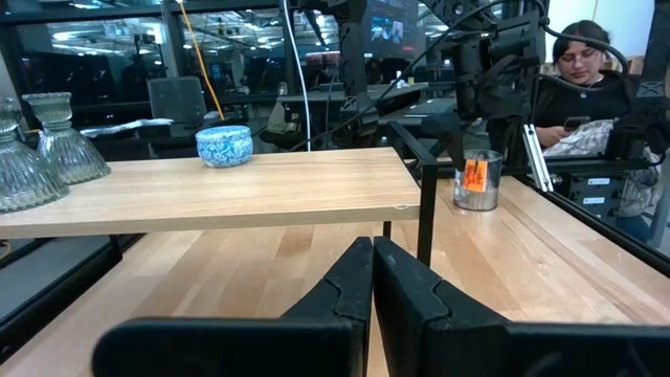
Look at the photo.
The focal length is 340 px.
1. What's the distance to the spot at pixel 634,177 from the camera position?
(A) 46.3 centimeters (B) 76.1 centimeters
B
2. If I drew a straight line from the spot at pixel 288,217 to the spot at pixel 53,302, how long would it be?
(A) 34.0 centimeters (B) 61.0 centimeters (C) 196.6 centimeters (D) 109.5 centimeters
A
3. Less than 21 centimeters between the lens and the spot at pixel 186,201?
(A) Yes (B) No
B
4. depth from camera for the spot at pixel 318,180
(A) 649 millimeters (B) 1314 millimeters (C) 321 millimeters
C
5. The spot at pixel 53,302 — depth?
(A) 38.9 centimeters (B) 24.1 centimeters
A
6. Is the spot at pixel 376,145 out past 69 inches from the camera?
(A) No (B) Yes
A
